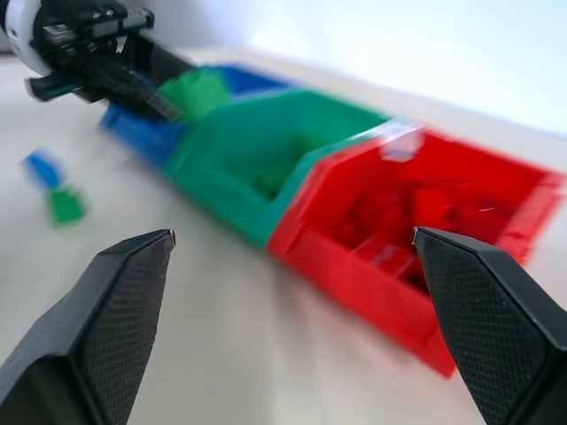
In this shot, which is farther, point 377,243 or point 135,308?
point 377,243

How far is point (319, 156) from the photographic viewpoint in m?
0.23

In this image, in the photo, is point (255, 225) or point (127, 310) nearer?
point (127, 310)

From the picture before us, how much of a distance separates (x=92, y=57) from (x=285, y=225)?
0.16 m

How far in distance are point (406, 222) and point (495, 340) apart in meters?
0.18

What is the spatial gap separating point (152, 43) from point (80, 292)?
23.9 cm

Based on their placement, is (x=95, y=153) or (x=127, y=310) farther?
(x=95, y=153)

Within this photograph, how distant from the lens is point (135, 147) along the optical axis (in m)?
0.31

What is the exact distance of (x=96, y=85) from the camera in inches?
8.92

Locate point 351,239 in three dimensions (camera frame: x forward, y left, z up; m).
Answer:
(0.243, -0.050, -0.020)

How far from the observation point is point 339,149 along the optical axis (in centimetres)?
24.1

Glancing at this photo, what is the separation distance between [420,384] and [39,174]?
32.9 centimetres

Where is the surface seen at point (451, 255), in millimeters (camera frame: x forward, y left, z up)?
(82, -41, -10)

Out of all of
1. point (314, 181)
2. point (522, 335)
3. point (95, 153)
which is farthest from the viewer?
point (95, 153)

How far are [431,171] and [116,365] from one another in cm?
28.4

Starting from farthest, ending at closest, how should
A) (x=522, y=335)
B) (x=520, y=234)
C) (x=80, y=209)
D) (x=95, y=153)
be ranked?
(x=95, y=153)
(x=80, y=209)
(x=520, y=234)
(x=522, y=335)

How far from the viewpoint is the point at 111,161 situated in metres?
0.36

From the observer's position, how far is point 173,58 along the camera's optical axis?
258 millimetres

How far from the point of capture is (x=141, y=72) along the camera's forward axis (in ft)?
0.86

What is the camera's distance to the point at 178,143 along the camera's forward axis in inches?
10.88

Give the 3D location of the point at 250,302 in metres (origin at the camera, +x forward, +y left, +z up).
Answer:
(0.221, 0.018, -0.057)

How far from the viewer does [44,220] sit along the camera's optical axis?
0.28m

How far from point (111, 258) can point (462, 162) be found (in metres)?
0.28
